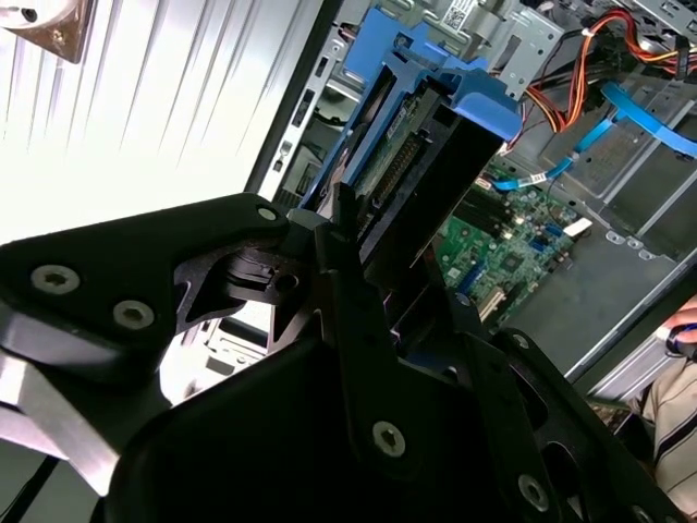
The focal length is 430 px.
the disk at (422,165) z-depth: 11.9 cm
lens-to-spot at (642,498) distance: 8.6 cm
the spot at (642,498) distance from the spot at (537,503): 3.4 cm
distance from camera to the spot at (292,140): 30.0 cm
